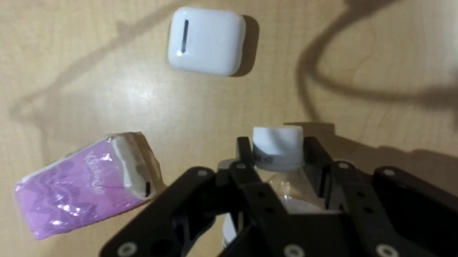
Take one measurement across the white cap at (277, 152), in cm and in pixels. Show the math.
Actual span ~ 2.6 cm
Opposite edges: (277, 127), (278, 171)
Apparent span = sqrt((278 - 277)**2 + (171 - 127)**2) = 44 px
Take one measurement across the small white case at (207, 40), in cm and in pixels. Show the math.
Actual span ~ 5.1 cm
Opposite edges: (170, 35), (242, 45)
Apparent span = sqrt((242 - 170)**2 + (45 - 35)**2) = 73 px
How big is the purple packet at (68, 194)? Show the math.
Actual span ~ 10.9 cm
Opposite edges: (23, 214), (144, 162)
Apparent span = sqrt((144 - 23)**2 + (214 - 162)**2) = 132 px
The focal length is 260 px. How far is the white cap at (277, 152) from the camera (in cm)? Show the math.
Distance = focal length * actual span / apparent span = 260 * 2.6 / 44 = 15.4 cm
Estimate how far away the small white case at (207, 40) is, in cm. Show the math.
Distance = focal length * actual span / apparent span = 260 * 5.1 / 73 = 18.2 cm
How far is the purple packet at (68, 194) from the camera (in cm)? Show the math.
Distance = focal length * actual span / apparent span = 260 * 10.9 / 132 = 21.5 cm
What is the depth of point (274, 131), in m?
0.16
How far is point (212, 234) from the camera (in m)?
0.21
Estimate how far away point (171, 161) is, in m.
0.21
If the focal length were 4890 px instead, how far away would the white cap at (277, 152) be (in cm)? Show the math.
Distance = focal length * actual span / apparent span = 4890 * 2.6 / 44 = 289.0 cm
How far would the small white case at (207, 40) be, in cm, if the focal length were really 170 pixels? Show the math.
Distance = focal length * actual span / apparent span = 170 * 5.1 / 73 = 11.9 cm
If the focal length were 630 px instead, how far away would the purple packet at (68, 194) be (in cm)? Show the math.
Distance = focal length * actual span / apparent span = 630 * 10.9 / 132 = 52.0 cm
